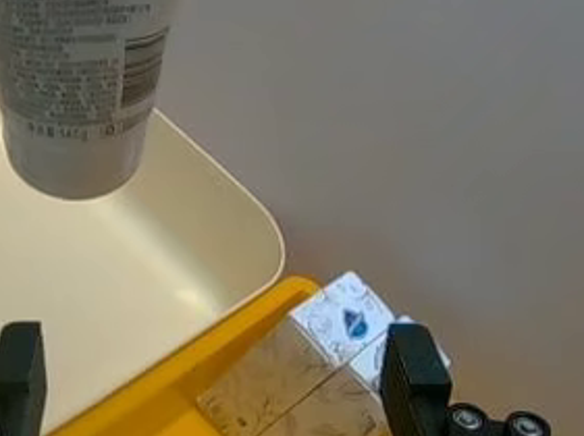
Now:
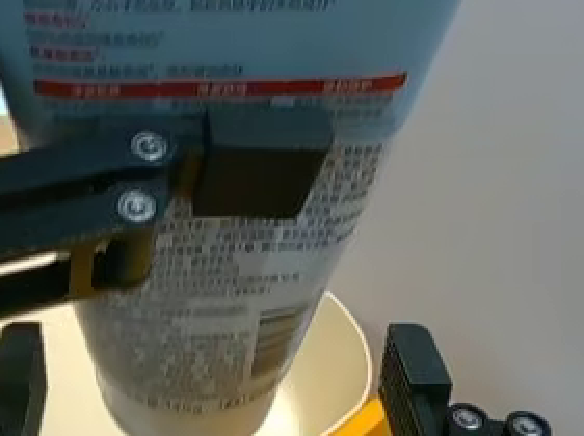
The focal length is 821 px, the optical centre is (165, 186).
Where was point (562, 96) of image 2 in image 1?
out of view
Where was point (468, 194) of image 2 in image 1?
[359, 84]
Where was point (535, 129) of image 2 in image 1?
[410, 20]
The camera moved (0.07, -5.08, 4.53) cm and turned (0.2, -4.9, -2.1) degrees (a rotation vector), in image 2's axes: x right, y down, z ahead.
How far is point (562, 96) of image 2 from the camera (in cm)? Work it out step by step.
Match in image 1: out of view, so can't triangulate
Depth by eye ≈ 33.2 cm
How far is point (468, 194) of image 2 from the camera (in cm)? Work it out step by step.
Match in image 1: (359, 84)
Lens distortion: small
Without the rotation = (359, 84) rotated by (-0.2, 4.9, 2.1) degrees = (438, 93)
Disparity in y = 93 - 194 = -101 px
Pixels from centre = 93 - 186 = -93 px
Depth = (focal length * move down - pixels from centre * move ahead) / disparity = (821 * (-5.08) - (-93) * 4.53) / (-101) = (-4170.68 - (-421.29)) / (-101) = -3749.39 / (-101) = 37.1 cm
